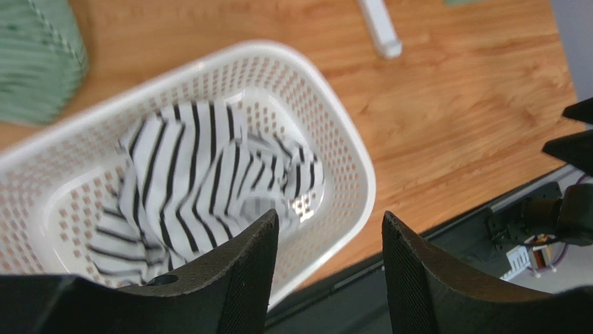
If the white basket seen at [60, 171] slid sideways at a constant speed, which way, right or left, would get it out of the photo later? right
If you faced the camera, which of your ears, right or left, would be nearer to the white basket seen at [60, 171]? right
